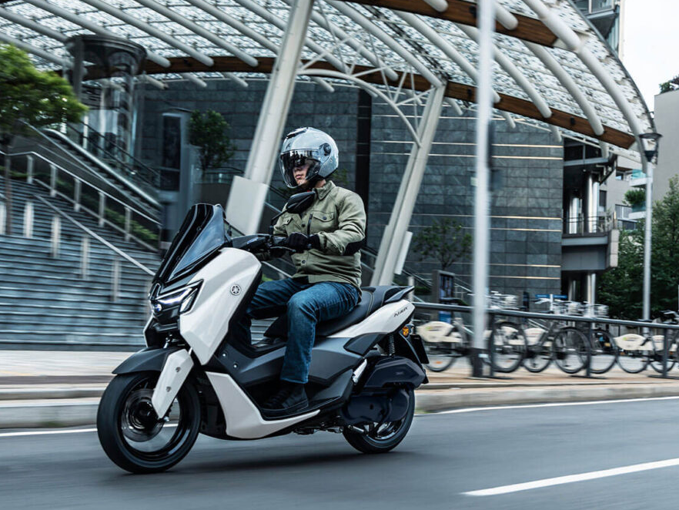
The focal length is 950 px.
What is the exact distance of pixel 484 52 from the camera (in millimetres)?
11630

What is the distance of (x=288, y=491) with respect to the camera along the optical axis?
4329mm

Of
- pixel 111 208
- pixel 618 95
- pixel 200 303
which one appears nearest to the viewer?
pixel 200 303

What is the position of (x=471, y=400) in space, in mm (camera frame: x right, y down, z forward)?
(1283, 1418, 9249)

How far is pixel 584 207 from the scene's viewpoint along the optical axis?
53163 millimetres

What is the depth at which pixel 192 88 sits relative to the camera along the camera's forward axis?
45.8m

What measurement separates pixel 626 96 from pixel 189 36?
51.4ft

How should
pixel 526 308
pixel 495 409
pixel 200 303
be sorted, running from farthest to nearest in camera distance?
pixel 526 308, pixel 495 409, pixel 200 303

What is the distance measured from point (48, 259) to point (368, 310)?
1428 cm

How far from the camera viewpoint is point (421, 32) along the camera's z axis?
27640 mm

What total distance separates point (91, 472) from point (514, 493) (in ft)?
6.69

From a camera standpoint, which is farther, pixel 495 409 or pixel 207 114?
pixel 207 114

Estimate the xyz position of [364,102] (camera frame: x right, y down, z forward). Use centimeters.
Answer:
(121, -739, 4636)

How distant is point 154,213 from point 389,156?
951 inches

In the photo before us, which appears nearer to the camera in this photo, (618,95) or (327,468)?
(327,468)

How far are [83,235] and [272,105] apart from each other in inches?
244

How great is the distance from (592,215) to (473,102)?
58.1ft

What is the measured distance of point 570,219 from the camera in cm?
4904

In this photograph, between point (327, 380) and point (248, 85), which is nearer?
point (327, 380)

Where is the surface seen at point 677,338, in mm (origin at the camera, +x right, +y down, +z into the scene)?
(5791, 1434, 16379)

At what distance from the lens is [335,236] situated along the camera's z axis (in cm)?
517

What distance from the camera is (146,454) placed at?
15.0 feet

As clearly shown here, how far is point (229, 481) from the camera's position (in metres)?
4.51
